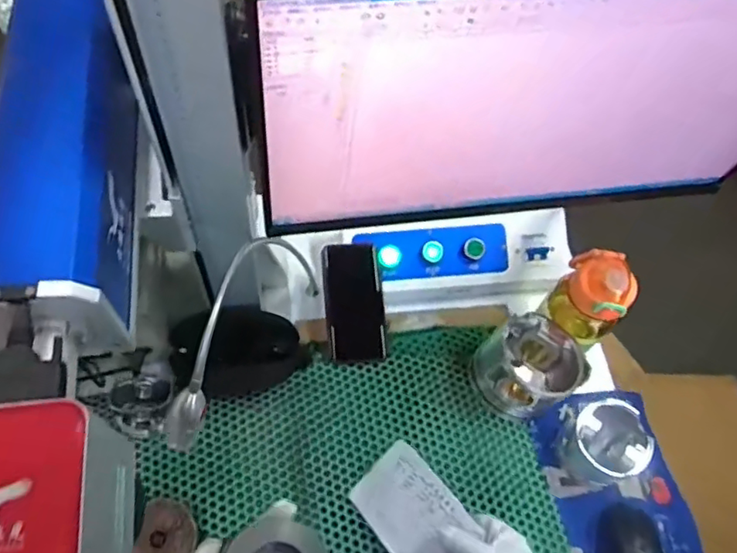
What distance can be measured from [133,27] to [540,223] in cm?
64.9

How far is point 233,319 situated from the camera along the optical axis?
747mm

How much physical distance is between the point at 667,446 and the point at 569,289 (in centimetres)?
184.6

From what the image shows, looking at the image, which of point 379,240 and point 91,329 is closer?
point 91,329

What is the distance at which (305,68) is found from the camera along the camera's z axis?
41.3 centimetres

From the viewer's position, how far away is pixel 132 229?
0.499 meters

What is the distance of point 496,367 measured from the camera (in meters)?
0.732

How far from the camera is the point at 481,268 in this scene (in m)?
0.858

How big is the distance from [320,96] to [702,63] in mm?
342

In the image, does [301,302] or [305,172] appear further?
[301,302]

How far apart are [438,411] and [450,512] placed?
15.2cm

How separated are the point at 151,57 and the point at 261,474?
0.486 m

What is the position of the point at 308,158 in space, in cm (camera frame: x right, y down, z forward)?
(-5.3, -10.1, 50.8)

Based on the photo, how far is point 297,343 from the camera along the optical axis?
760 mm

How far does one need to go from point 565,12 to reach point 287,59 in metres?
0.188

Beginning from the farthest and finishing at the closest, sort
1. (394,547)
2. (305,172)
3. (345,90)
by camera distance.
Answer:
(394,547) > (305,172) > (345,90)

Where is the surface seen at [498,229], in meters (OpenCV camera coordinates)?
(0.185, -0.066, 0.867)

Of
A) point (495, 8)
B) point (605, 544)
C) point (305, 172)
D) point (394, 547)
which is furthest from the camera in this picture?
point (605, 544)

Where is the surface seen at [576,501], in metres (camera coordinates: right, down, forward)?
(0.271, 0.295, 0.776)

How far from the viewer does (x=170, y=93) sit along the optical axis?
0.426m

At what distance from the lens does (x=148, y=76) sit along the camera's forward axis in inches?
16.07

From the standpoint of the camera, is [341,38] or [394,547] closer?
[341,38]

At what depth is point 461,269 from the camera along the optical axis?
0.852 m
